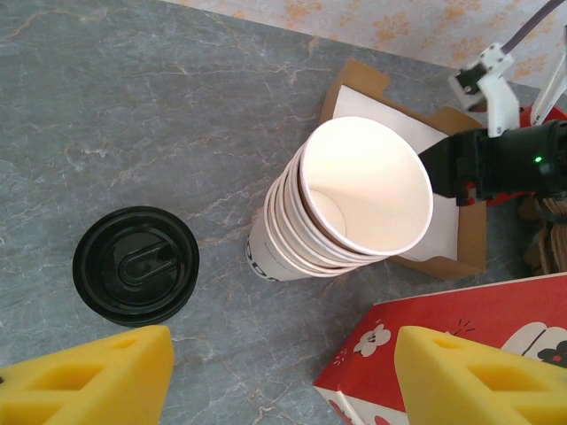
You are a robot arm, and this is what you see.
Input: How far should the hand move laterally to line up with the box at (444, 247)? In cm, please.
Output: That's 19.2cm to the right.
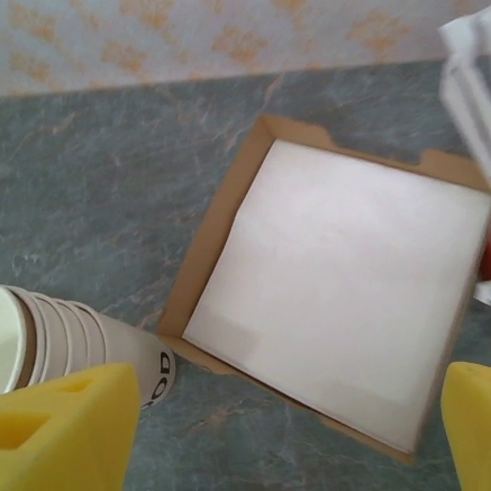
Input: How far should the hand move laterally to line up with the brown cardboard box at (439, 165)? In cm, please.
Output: That's 11.8cm to the right.
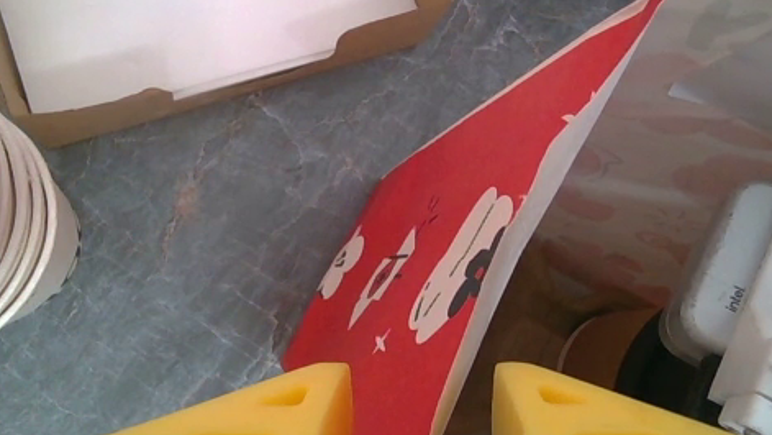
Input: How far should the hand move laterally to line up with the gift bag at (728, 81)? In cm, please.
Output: That's 7.0cm to the right.
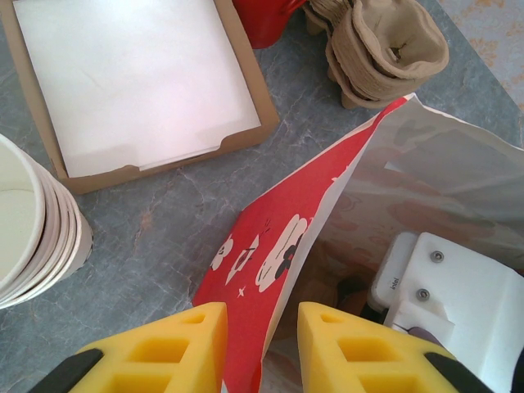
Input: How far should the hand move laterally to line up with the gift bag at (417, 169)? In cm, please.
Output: That's 7.1cm to the right.
